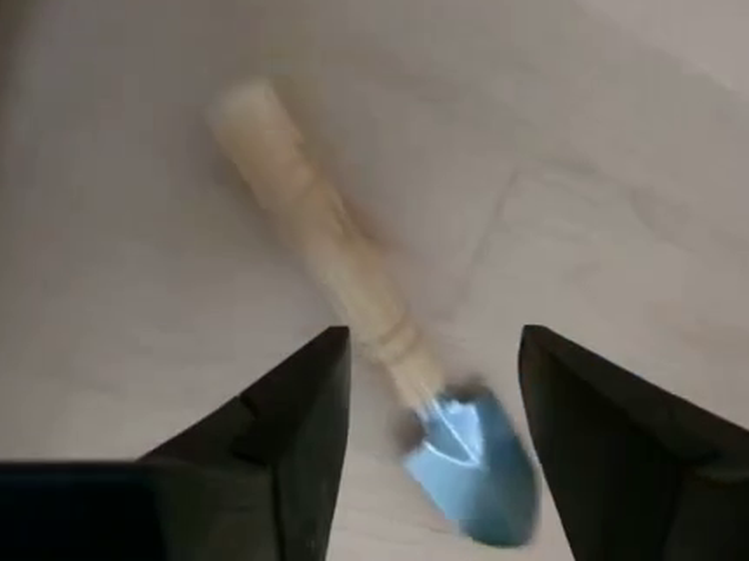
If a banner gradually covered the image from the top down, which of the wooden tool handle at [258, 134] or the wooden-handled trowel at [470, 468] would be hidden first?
the wooden tool handle
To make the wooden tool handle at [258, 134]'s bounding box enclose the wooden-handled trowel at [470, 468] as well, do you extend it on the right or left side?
right
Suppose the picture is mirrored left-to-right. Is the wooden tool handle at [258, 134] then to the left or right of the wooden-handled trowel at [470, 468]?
right
